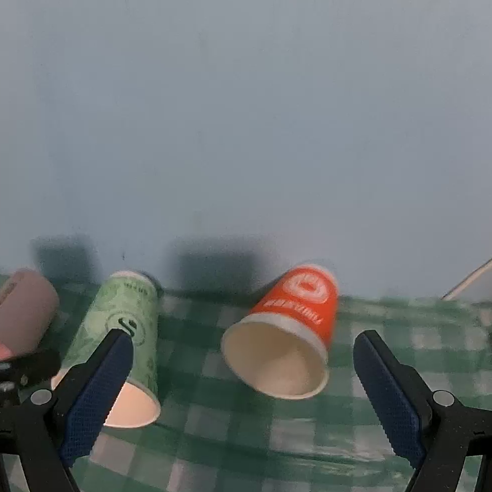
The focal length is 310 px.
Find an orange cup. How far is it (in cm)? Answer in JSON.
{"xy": [277, 348], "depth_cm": 27.4}
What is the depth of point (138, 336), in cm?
22.4
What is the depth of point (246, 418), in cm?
22.7
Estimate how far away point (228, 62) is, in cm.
19.4
